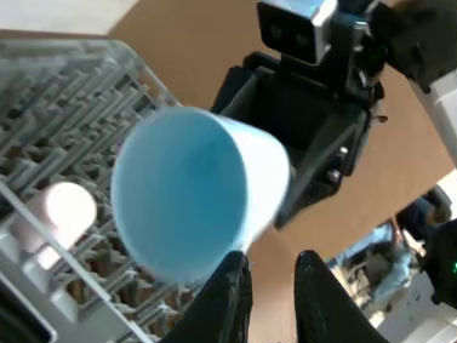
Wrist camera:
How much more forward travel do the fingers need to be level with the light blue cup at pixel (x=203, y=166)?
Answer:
0.080 m
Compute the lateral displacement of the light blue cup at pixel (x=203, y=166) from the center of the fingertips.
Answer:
0.031 m left
